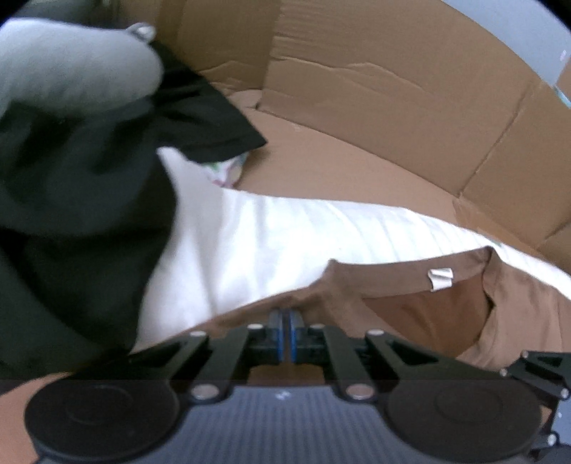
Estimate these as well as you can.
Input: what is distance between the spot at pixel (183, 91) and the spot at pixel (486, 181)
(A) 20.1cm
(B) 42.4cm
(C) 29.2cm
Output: (B)
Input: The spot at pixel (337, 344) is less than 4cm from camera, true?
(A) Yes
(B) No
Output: (B)
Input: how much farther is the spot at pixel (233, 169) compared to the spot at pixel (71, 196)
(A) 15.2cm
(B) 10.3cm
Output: (A)
